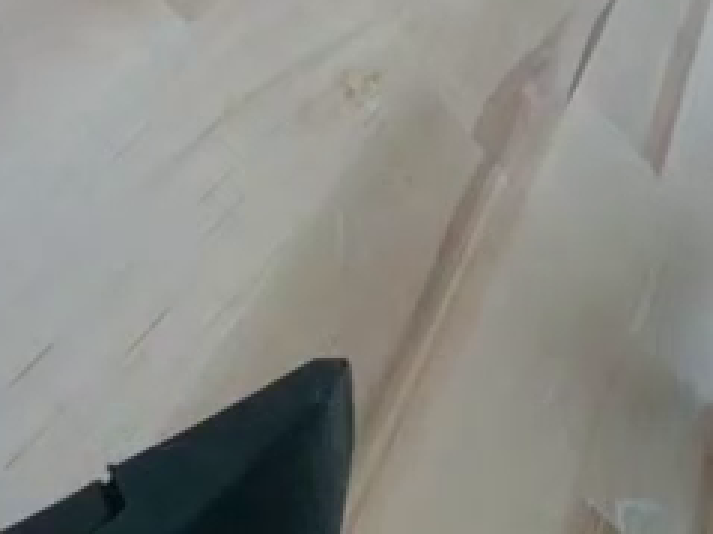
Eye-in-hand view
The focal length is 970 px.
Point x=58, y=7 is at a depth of 18.8 cm.
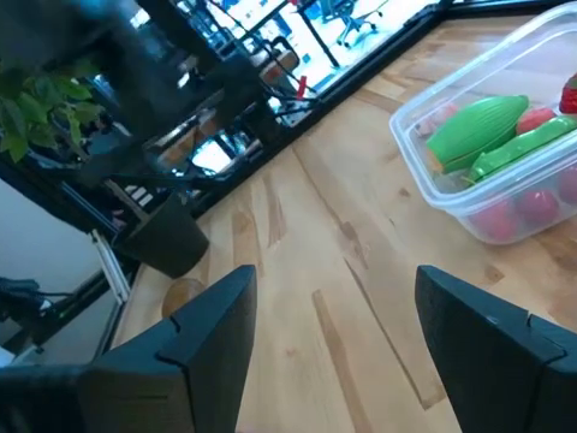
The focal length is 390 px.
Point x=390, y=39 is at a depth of 71.9 cm.
